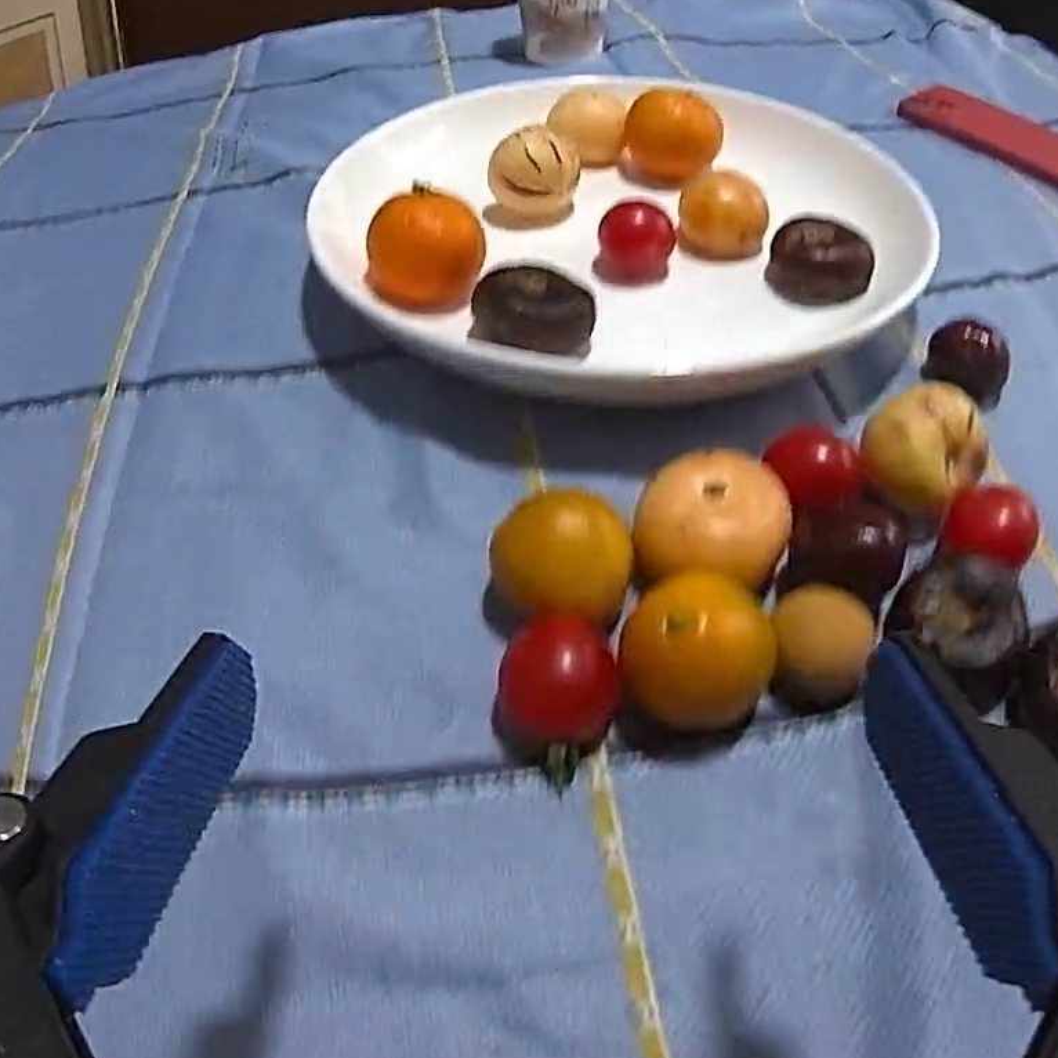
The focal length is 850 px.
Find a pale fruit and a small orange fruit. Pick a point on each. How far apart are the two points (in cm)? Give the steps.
Pale fruit: pixel (710, 510), depth ≈ 21.7 cm
Small orange fruit: pixel (673, 130), depth ≈ 36.9 cm
Difference in the image plane ≈ 15.6 cm
Depth difference = 36.9 − 21.7 = 15.2 cm
Straight-line distance = √(difference in the image plane² + depth difference²) = √(15.6² + 15.2²) = 21.8 cm
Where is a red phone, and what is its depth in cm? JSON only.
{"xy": [964, 118], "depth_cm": 46.9}
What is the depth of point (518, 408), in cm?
28.7
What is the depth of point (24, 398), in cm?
29.6
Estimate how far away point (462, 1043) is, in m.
0.143
